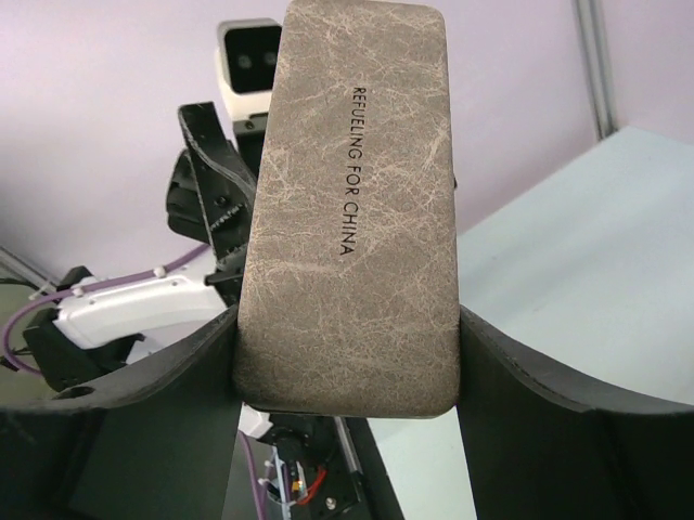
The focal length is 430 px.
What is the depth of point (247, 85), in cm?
29.2
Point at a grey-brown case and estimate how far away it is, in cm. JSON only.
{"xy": [350, 311], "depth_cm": 12.1}
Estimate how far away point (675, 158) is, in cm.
70.7
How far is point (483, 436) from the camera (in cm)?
10.4
